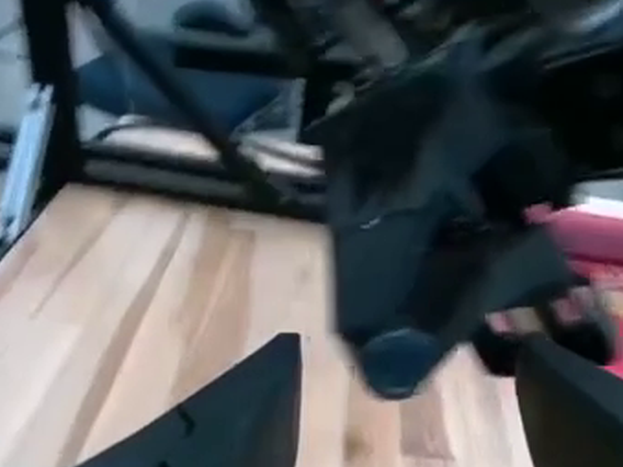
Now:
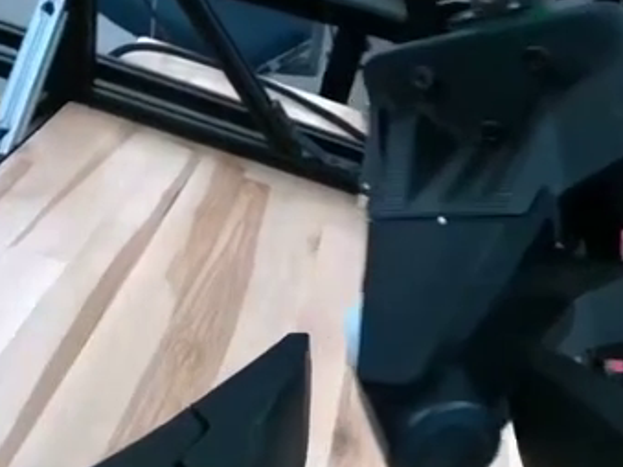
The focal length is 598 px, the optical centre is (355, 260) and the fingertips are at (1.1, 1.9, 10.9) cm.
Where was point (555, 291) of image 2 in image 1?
[470, 261]
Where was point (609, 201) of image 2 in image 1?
[504, 188]
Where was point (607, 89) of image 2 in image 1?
[460, 115]
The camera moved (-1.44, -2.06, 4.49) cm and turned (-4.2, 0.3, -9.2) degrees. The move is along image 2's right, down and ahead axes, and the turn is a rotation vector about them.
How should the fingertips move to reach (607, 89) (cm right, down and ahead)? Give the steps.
Same point in image 1: (460, 115)
Lens distortion: small
Corrected for the turn = (460, 115) rotated by (4.2, -0.3, 9.2) degrees = (485, 87)
Shift in x = 485 − 607 = -122 px
Pixels from centre = 485 − 355 = 130 px
Depth = (focal length × move right − pixels from centre × move ahead) / shift = (598 × (-1.44) − 130 × 4.49) / (-122) = (-861.12 − 583.7) / (-122) = -1444.82 / (-122) = 11.8 cm
Right of the camera = (x − centre x) × depth / focal length = (607 − 355) × 11.8 / 598 = 5.0 cm
Down from the camera = (y − centre y) × depth / focal length = (89 − 260) × 11.8 / 598 = -3.4 cm
Offset = (right, down, depth) − fingertips = (5.0, -3.4, 11.8) − (1.1, 1.9, 10.9) = (3.9, -5.3, 0.9) cm
Between the fingers? no
